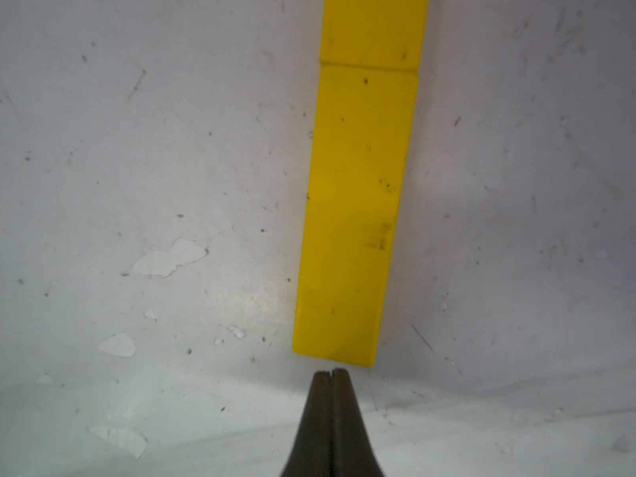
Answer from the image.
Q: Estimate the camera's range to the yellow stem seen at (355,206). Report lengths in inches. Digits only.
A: 3
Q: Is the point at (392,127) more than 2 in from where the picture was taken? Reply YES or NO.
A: YES.
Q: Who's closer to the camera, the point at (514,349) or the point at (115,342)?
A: point at (514,349)
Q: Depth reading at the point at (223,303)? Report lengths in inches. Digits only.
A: 5
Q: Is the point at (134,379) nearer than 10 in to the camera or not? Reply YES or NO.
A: YES.
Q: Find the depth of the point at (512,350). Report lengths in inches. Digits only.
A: 4
